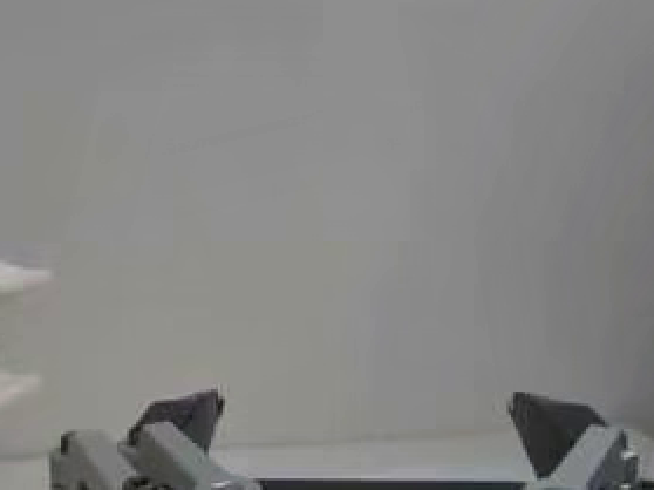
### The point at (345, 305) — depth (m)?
~0.750 meters

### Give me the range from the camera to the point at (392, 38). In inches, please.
~29.0 inches

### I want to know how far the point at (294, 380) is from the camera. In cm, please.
~75.0 centimeters

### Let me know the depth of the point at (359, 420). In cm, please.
~75.5 centimeters

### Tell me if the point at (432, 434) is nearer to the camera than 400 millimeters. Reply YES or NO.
NO

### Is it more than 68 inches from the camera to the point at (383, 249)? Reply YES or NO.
NO

